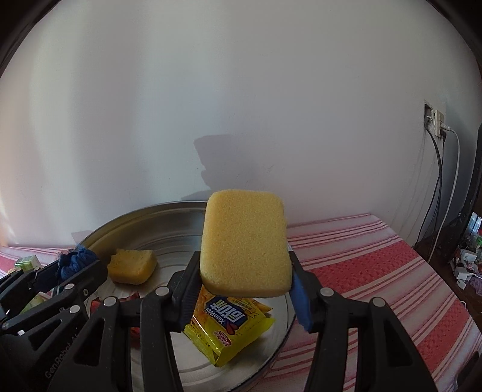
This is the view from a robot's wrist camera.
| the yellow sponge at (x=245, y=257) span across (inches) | 2 |
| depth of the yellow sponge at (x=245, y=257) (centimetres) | 10 |
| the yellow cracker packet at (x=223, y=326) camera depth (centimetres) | 12 |
